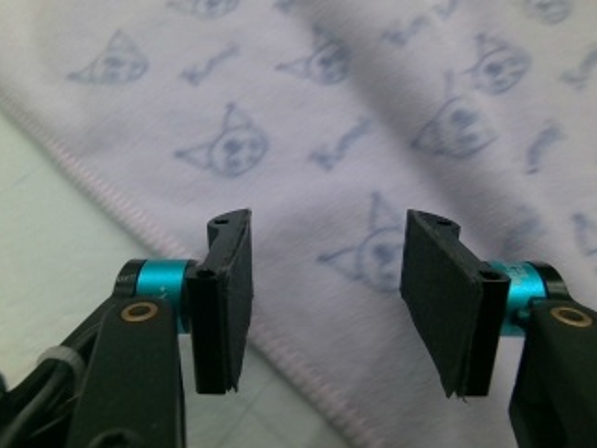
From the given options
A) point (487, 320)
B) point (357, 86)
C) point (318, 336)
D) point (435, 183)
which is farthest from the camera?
point (357, 86)

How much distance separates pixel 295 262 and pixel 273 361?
0.093 ft

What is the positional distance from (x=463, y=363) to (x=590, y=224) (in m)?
0.085

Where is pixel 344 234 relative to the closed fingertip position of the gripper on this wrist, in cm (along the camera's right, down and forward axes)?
(0.7, -0.4, 0.8)

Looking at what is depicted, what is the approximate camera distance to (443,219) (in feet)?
0.307

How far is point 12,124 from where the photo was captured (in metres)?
0.142

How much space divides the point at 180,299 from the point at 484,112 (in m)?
0.126

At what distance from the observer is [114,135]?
140 millimetres

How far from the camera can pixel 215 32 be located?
168 mm

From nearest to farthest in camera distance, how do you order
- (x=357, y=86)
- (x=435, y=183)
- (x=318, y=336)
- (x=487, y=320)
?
(x=487, y=320) < (x=318, y=336) < (x=435, y=183) < (x=357, y=86)

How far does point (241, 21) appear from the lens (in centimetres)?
17.1

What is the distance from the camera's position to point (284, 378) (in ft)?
0.338

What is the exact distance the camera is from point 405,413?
100 mm

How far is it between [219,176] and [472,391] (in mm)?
94

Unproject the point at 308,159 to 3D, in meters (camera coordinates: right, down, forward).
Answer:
(0.003, -0.021, 0.135)

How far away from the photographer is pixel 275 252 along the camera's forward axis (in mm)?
119

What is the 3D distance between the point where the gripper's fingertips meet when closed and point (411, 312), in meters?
0.028

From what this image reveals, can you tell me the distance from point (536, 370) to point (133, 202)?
0.373 feet

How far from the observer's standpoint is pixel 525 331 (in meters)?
0.076

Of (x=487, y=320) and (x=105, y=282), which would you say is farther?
(x=105, y=282)

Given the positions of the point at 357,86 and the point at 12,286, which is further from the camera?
the point at 357,86

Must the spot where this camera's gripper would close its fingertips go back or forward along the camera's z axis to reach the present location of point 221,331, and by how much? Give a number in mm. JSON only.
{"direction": "back", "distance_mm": 42}

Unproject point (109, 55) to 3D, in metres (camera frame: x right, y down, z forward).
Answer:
(-0.076, -0.068, 0.160)

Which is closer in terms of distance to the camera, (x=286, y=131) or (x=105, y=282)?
(x=105, y=282)

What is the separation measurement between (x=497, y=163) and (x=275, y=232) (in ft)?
0.256

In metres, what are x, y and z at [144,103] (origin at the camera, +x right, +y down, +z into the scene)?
(-0.057, -0.044, 0.148)

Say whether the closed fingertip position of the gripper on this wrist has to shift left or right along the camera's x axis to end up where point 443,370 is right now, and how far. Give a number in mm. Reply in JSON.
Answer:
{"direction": "right", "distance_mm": 21}
